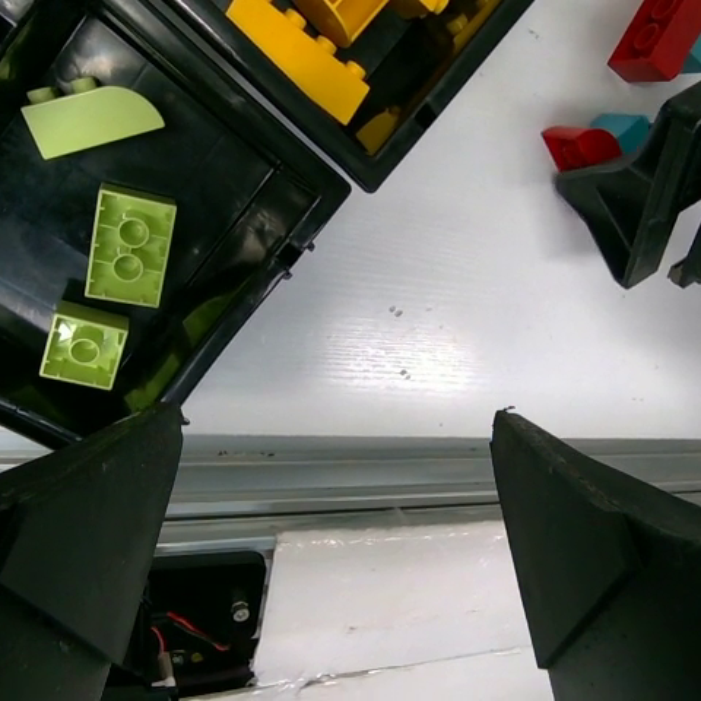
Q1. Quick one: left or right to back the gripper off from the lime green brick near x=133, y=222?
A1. right

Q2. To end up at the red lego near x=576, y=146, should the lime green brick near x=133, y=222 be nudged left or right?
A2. right

